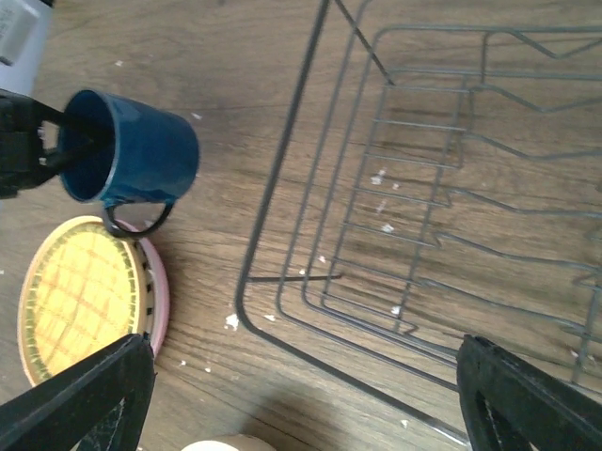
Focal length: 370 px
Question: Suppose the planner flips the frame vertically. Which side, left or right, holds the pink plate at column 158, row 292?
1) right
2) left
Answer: 2)

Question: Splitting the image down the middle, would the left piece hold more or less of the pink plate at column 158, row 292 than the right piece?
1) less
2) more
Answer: 2)

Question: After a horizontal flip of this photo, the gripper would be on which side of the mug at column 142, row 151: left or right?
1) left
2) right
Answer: 1)

